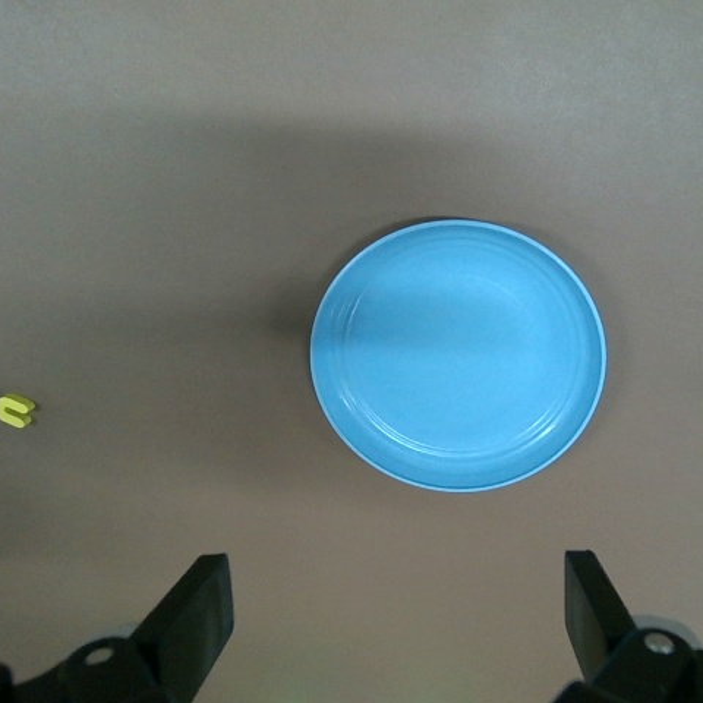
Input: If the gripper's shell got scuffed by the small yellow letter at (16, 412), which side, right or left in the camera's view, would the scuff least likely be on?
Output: right
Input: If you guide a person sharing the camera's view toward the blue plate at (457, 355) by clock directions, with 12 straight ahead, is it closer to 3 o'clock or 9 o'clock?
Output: 3 o'clock
